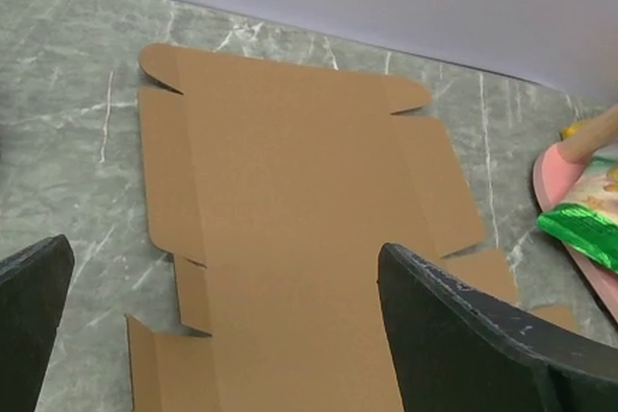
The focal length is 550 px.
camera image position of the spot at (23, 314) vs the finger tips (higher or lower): Lower.
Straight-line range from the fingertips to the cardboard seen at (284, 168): 0.411 metres.
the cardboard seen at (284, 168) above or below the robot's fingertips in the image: Above.
